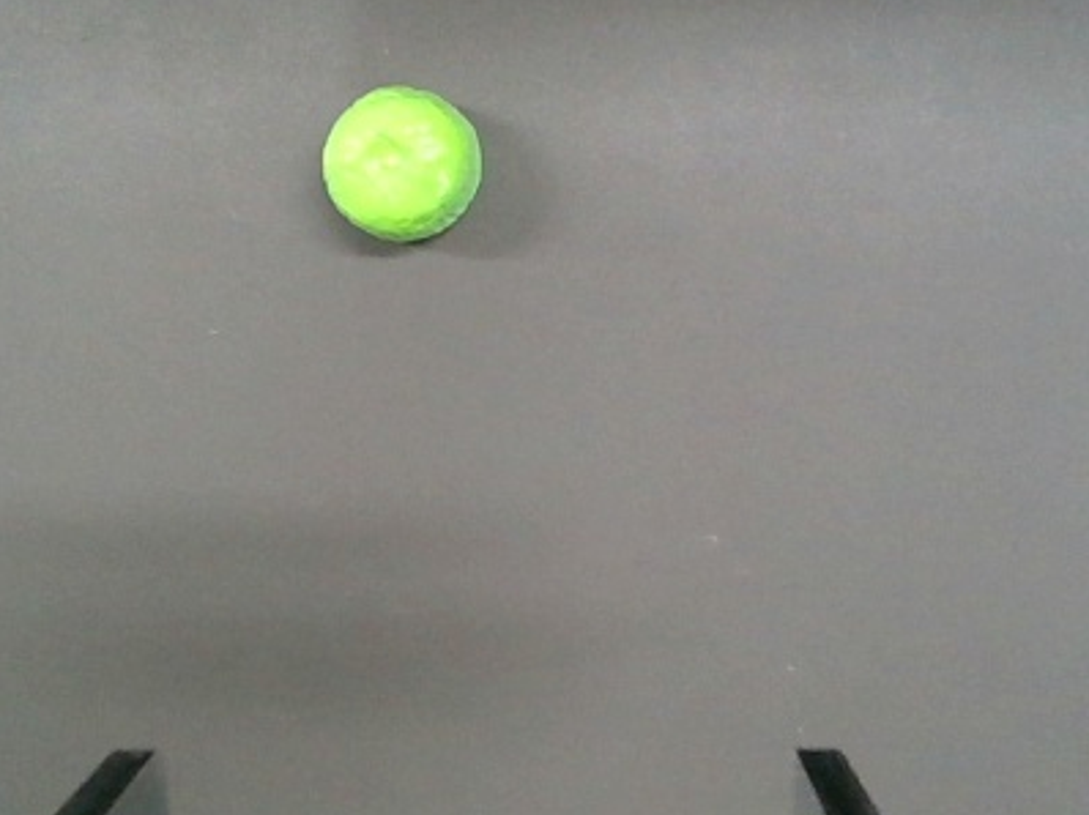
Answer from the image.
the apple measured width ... 7.3 cm
